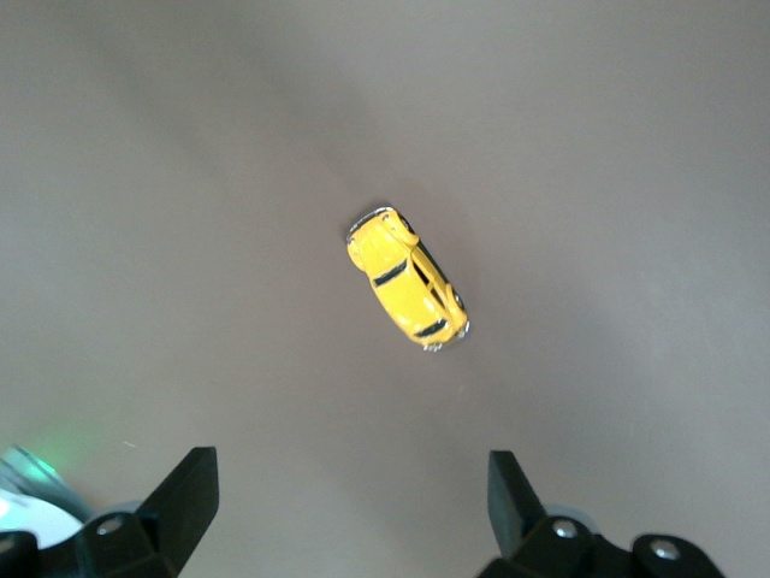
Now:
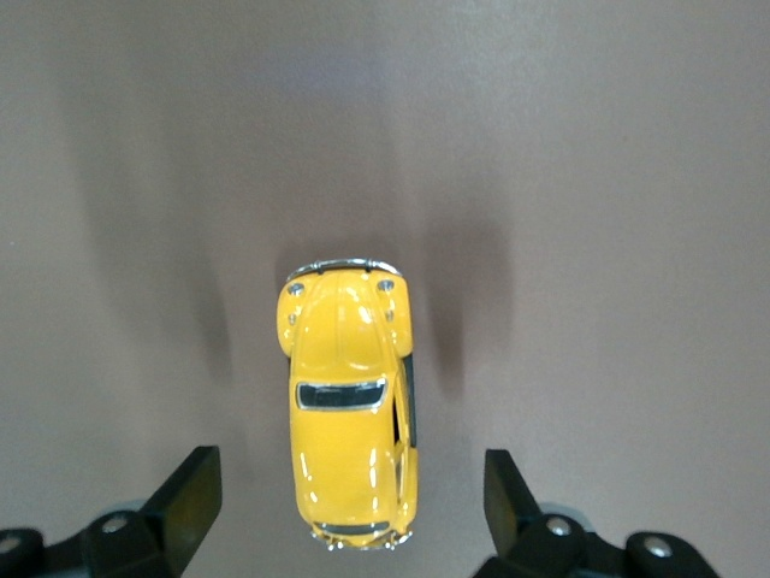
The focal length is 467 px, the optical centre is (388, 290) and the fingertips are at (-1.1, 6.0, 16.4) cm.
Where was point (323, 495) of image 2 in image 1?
[408, 318]
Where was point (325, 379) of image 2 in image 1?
[381, 272]
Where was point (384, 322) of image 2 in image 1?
[393, 233]
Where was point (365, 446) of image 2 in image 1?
[412, 290]
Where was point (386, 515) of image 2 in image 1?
[445, 317]
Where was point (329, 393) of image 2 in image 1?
[385, 276]
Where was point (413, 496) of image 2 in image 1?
[455, 304]
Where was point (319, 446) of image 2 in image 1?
[393, 299]
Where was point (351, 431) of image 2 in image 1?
[402, 286]
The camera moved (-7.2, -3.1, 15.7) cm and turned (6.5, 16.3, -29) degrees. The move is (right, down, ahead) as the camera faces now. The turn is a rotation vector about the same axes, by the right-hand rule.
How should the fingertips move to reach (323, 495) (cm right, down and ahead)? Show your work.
Match in image 1: (408, 318)
Lens distortion: small
With the camera's turn undone = (408, 318) rotated by (-6.5, -16.3, 29) degrees = (247, 344)
Shift in y = 344 - 495 = -151 px
Pixels from centre = 344 - 290 = 54 px
Depth = (focal length × move down - pixels from centre × move ahead) / shift = (467 × (-3.1) - 54 × 15.7) / (-151) = (-1447.7 - 847.8) / (-151) = -2295.5 / (-151) = 15.2 cm
Right of the camera = (x - centre x) × depth / focal length = (323 - 388) × 15.2 / 467 = -2.1 cm
Down from the camera = (y - centre y) × depth / focal length = (495 - 290) × 15.2 / 467 = 6.7 cm
From the fingertips = (right, down, depth) - fingertips = (-2.1, 6.7, 15.2) - (-1.1, 6.0, 16.4) = (-1.0, 0.7, -1.2) cm
If I closed now, would that point be between the fingertips? yes
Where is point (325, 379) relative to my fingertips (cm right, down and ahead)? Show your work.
Match in image 1: (381, 272)
Lens distortion: small
With the camera's turn undone = (381, 272) rotated by (-6.5, -16.3, 29) degrees = (246, 288)
Shift in y = 288 - 379 = -91 px
Pixels from centre = 288 - 290 = -2 px
Depth = (focal length × move down - pixels from centre × move ahead) / shift = (467 × (-3.1) - (-2) × 15.7) / (-91) = (-1447.7 - (-31.4)) / (-91) = -1416.3 / (-91) = 15.6 cm
Right of the camera = (x - centre x) × depth / focal length = (325 - 388) × 15.6 / 467 = -2.1 cm
Down from the camera = (y - centre y) × depth / focal length = (379 - 290) × 15.6 / 467 = 3.0 cm
From the fingertips = (right, down, depth) - fingertips = (-2.1, 3.0, 15.6) - (-1.1, 6.0, 16.4) = (-1.0, -3.0, -0.8) cm
If I closed now, would that point be between the fingertips? no
